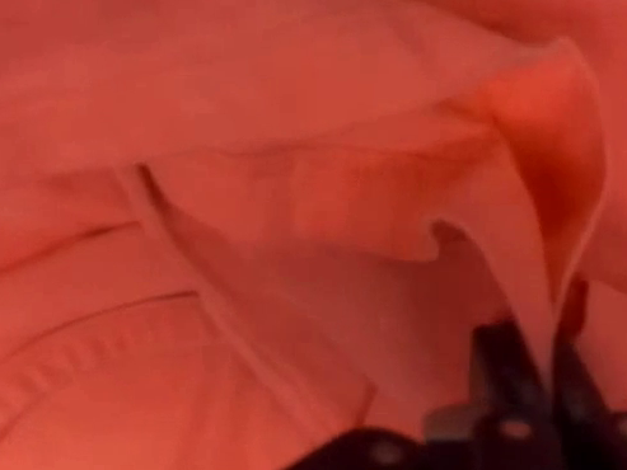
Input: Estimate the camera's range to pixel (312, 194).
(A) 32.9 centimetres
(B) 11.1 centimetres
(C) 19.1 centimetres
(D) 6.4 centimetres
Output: (C)
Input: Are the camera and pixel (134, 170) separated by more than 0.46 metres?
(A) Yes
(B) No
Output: (B)
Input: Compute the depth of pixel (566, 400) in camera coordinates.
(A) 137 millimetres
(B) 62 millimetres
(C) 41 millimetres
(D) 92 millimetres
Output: (A)
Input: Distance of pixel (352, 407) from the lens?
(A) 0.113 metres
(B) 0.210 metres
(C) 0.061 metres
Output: (B)
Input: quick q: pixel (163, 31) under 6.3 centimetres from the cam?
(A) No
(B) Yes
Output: (A)
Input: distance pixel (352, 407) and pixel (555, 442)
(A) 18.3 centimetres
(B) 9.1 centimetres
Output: (B)
